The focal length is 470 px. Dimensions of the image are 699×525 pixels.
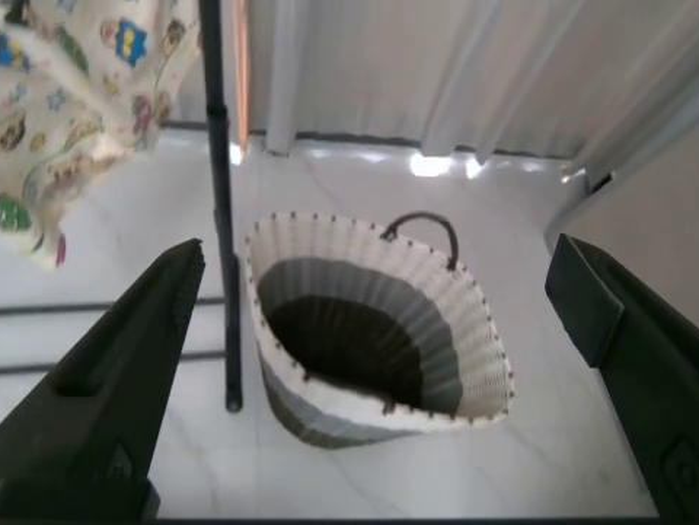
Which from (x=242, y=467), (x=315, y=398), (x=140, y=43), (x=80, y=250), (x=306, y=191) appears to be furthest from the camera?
(x=306, y=191)

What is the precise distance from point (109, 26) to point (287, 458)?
920mm

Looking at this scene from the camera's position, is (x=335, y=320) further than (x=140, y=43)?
Yes

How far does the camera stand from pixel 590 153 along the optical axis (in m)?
1.63

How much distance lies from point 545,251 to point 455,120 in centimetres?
50.8

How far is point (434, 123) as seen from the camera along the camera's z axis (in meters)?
1.47

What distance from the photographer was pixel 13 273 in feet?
3.78

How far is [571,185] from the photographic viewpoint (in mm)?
1685

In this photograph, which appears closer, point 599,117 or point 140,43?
point 140,43

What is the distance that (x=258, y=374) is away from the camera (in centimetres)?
115.6

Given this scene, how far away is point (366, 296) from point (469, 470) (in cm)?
50.1

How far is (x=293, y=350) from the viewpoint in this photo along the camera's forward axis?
1.16 metres

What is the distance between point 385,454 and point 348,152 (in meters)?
0.92

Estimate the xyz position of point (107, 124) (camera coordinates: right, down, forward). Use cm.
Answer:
(-27.8, -15.9, 53.7)

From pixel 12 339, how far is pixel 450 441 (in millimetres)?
1076

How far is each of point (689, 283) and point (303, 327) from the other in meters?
0.92

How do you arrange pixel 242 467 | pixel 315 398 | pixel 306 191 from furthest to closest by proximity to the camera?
pixel 306 191 > pixel 242 467 > pixel 315 398

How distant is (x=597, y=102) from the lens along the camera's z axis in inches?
59.51

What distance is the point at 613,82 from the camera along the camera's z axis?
1449 mm

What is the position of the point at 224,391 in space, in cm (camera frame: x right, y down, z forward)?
(-29.6, 30.7, 112.5)

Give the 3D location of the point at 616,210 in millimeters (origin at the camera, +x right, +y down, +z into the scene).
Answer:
(737, -143, 1302)

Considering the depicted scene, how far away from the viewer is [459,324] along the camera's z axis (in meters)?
0.94

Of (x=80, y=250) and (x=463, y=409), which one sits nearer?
(x=463, y=409)
